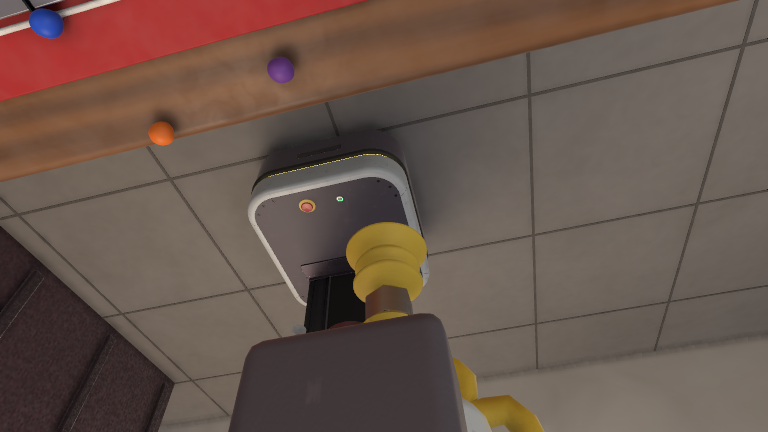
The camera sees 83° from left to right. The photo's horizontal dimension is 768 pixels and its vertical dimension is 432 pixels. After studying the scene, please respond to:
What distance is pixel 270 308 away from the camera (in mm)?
1952

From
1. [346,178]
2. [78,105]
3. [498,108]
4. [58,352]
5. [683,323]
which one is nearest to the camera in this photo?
[78,105]

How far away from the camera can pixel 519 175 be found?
1.517 m

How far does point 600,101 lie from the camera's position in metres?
1.344

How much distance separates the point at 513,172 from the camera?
150.8cm

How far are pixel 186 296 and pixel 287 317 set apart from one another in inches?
17.37

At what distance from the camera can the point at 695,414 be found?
6.619 feet

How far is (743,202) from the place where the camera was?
1.629 meters

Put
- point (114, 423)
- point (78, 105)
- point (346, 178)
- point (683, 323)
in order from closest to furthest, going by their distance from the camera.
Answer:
point (78, 105) < point (346, 178) < point (114, 423) < point (683, 323)

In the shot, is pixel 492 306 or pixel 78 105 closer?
pixel 78 105

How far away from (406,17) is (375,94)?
0.898m

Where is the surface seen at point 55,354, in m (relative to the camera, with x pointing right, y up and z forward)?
(-1.279, -0.539, 1.701)

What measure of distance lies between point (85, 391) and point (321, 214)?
1341 mm

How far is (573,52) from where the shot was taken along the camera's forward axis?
1242 millimetres

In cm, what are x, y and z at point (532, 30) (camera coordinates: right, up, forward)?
(14.9, 18.6, 43.8)

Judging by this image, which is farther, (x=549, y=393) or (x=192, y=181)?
(x=549, y=393)

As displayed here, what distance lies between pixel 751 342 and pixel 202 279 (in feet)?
8.693

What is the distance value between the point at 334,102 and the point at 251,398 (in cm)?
131.7

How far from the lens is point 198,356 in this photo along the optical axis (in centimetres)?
218.2

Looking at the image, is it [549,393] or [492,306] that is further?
[549,393]

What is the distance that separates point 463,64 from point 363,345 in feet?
1.455

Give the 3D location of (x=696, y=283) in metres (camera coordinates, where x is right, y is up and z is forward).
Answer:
(1.380, -0.298, 1.929)

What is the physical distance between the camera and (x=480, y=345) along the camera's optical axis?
2.195 m
